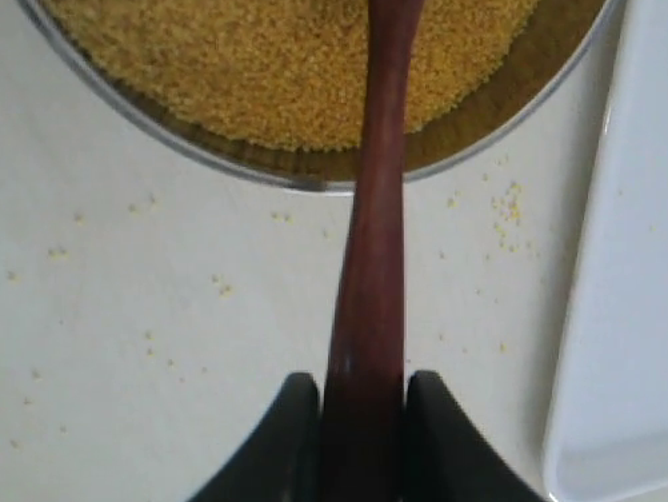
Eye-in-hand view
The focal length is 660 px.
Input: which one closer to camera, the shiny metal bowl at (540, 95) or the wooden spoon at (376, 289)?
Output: wooden spoon
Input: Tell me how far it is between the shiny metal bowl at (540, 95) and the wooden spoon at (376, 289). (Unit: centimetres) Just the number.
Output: 7.6
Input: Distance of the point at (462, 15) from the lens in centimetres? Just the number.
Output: 16.0
